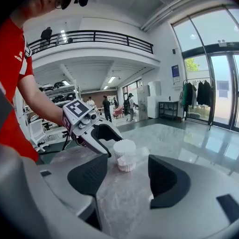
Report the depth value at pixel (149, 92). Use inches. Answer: It's roughly 107.7 in from the lens.
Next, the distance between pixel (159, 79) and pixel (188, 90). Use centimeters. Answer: ~128.4 cm
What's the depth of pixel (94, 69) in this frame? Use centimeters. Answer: It's roughly 263.9 cm from the lens.
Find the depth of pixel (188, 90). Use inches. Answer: Approximately 56.6 in.
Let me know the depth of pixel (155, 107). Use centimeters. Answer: I'd estimate 244.1 cm.
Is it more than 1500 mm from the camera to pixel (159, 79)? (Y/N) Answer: Y
